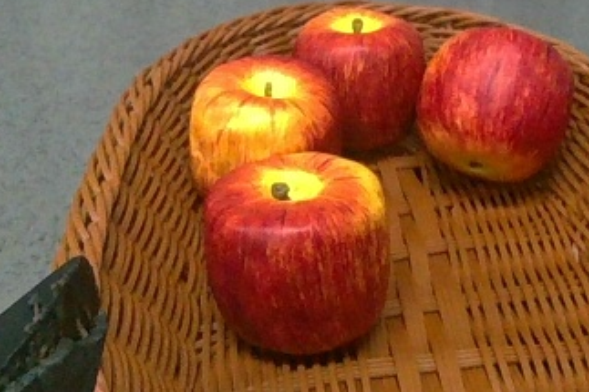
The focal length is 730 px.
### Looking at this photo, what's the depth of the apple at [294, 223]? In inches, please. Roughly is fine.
9

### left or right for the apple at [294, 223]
left

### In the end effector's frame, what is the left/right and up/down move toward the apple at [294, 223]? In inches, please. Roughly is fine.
1 to the left and 3 down

